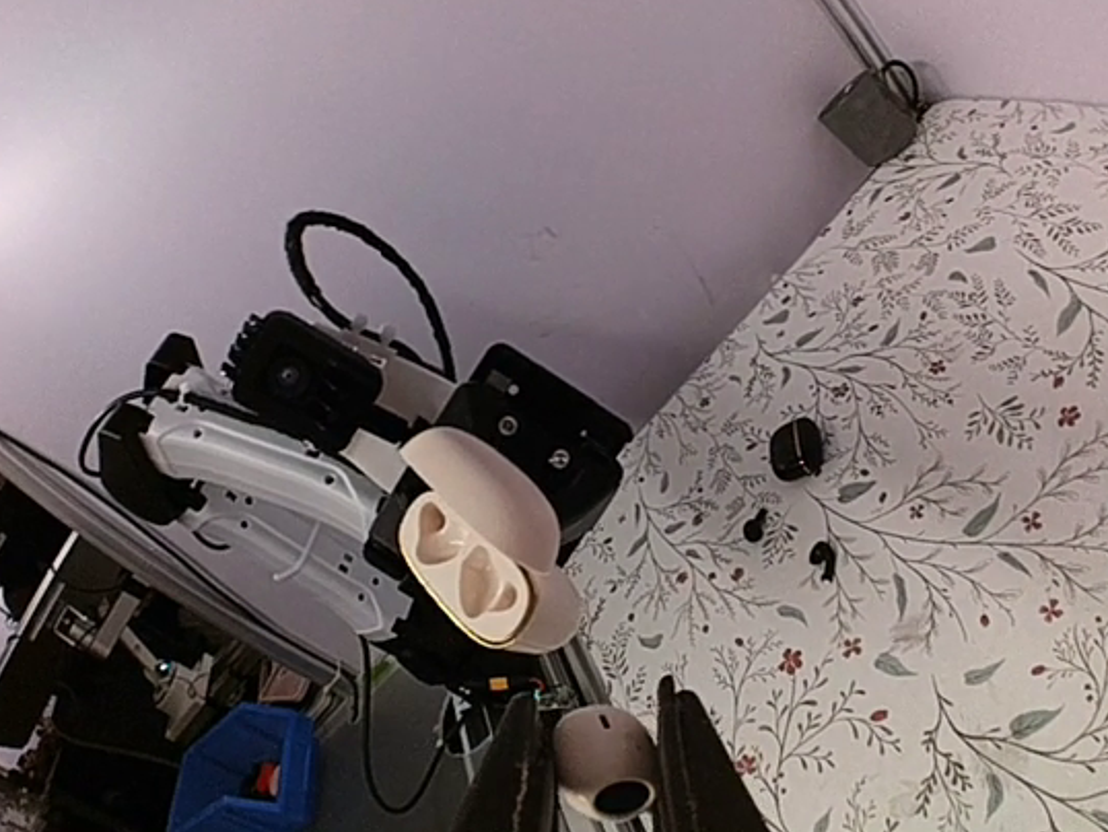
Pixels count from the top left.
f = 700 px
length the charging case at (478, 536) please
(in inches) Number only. 2.4
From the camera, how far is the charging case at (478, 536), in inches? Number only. 5.9
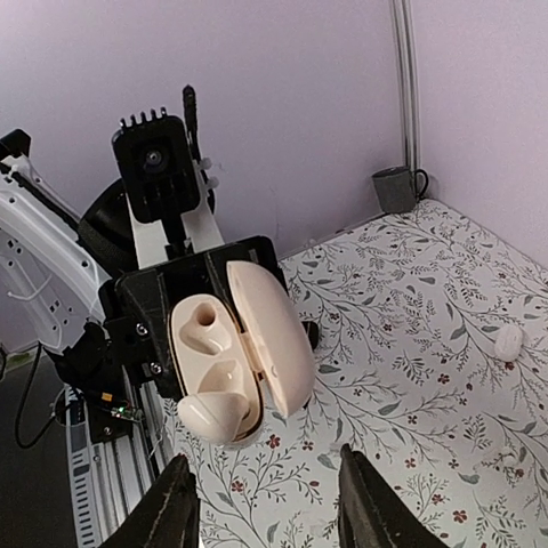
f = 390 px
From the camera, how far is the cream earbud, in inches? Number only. 3.8
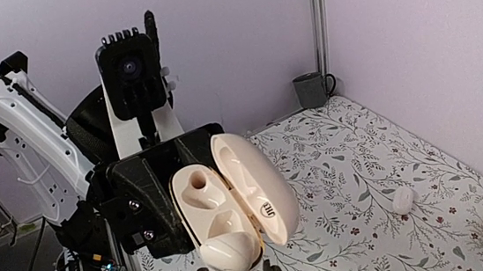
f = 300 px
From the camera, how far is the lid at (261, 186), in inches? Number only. 4.1
